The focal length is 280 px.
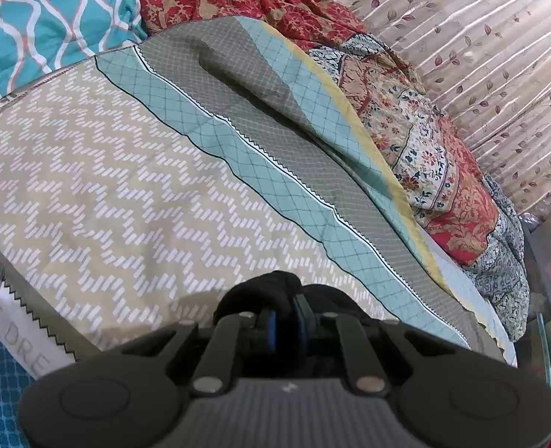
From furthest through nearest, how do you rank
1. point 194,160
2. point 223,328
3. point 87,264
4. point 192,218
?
point 194,160 → point 192,218 → point 87,264 → point 223,328

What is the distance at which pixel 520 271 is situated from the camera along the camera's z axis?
64.9cm

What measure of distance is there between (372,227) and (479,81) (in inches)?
36.52

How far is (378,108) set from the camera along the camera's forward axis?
19.85 inches

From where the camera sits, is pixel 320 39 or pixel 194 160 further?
pixel 320 39

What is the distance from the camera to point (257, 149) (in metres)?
0.404

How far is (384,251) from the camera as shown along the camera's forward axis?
17.71 inches

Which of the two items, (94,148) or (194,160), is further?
(194,160)

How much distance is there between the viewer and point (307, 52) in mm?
540

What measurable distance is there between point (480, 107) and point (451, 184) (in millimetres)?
689

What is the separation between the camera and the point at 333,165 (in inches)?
18.74

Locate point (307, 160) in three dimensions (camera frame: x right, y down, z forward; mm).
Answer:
(52, -106, 454)

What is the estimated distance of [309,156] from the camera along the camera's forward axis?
46.2 cm

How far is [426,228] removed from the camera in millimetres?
567

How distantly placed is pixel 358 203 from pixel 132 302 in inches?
15.44

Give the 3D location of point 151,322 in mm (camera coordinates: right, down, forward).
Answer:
(-96, 75, 188)

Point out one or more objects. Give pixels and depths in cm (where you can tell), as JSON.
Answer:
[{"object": "curtain", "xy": [497, 72], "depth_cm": 70.9}, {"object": "patterned bedsheet", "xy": [108, 191], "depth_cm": 23.4}, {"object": "rumpled floral quilt", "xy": [430, 161], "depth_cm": 51.8}, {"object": "pants", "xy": [271, 285]}, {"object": "teal patterned pillow", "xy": [53, 31]}]

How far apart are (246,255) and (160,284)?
0.101 meters
